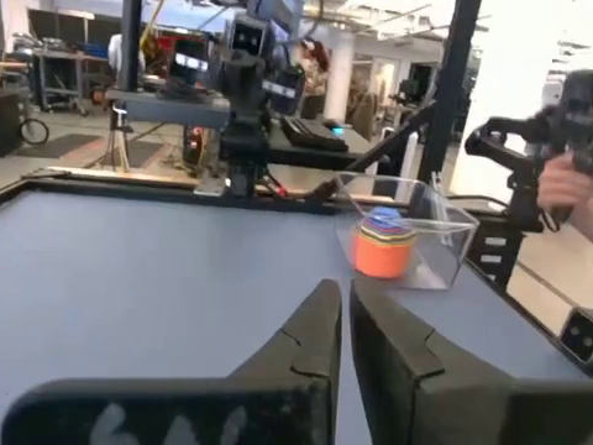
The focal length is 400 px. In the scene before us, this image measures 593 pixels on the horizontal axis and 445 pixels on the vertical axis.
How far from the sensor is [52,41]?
4.666m

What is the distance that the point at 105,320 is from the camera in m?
0.390

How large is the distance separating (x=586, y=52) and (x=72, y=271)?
459.7cm

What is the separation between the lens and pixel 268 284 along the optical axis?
1.620 feet

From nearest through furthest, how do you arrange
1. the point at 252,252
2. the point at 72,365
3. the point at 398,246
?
the point at 72,365 → the point at 398,246 → the point at 252,252

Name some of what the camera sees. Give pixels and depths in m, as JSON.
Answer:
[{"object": "basket", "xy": [440, 235], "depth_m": 0.489}]

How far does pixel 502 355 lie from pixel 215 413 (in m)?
0.448

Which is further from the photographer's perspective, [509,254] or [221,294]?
[509,254]

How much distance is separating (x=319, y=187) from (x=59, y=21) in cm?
518.5

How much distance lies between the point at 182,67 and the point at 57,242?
294 millimetres

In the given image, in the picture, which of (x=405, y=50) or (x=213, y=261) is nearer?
(x=213, y=261)

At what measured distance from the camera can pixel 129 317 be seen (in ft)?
1.314

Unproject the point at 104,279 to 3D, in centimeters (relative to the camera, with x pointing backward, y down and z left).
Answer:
(-46.3, 6.6, 22.0)

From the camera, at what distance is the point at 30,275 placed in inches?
17.84

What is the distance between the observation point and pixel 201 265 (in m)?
0.525

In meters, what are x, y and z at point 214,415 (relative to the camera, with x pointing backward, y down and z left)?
(-0.036, 0.017, 0.007)

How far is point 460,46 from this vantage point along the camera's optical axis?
695mm

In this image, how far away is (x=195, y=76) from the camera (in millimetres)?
575
